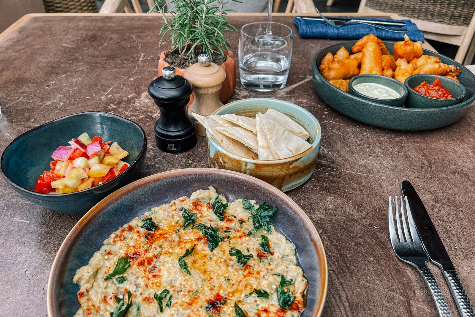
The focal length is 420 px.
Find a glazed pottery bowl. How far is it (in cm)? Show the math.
Pixel: (269, 168)
Opposite edges: (206, 133), (316, 156)
Apparent size = √((316 − 206)² + (156 − 133)²) = 112 px
True size ≈ 11.8 cm
Distance = focal length × true size / apparent size = 420 × 11.8 / 112 = 44.2 cm
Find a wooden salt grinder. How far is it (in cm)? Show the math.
Pixel: (204, 88)
Opposite edges: (201, 135), (206, 53)
Apparent size = √((206 − 201)² + (135 − 53)²) = 82 px
True size ≈ 9.7 cm
Distance = focal length × true size / apparent size = 420 × 9.7 / 82 = 49.7 cm
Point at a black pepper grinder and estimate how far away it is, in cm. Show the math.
Pixel: (173, 112)
Opposite edges: (167, 66), (178, 152)
Apparent size = √((178 − 167)² + (152 − 66)²) = 87 px
True size ≈ 9.9 cm
Distance = focal length × true size / apparent size = 420 × 9.9 / 87 = 47.8 cm
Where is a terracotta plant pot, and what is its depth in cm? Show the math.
Pixel: (224, 66)
Opposite edges: (158, 62), (235, 80)
Apparent size = √((235 − 158)² + (80 − 62)²) = 79 px
True size ≈ 10.6 cm
Distance = focal length × true size / apparent size = 420 × 10.6 / 79 = 56.4 cm
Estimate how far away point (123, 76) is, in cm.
64.3
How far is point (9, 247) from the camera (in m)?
0.40
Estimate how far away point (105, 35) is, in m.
0.76
